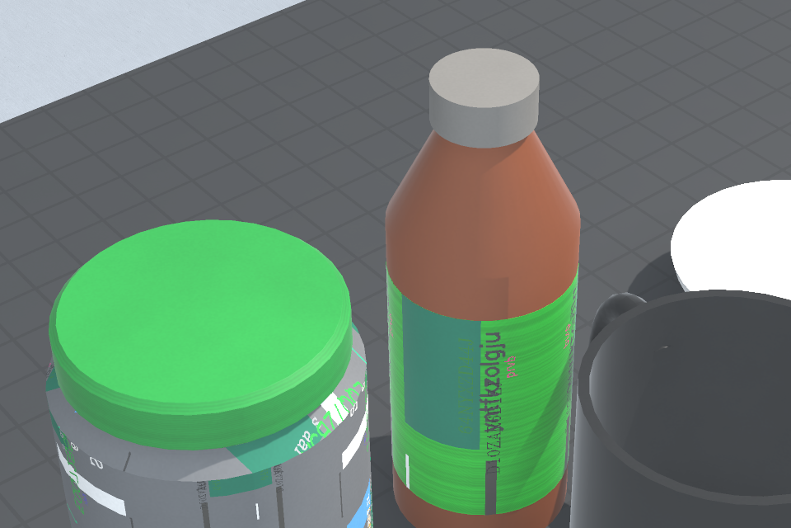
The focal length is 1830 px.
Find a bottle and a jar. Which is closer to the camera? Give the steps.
Bottle: pixel (481, 306), depth ≈ 51.2 cm
Jar: pixel (210, 384), depth ≈ 42.2 cm
Compare the depths: 42.2 < 51.2
Closer to the camera: jar
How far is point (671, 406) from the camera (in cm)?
53.1
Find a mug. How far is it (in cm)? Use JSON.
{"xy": [685, 413], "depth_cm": 53.4}
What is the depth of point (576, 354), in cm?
64.3
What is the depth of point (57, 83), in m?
2.318
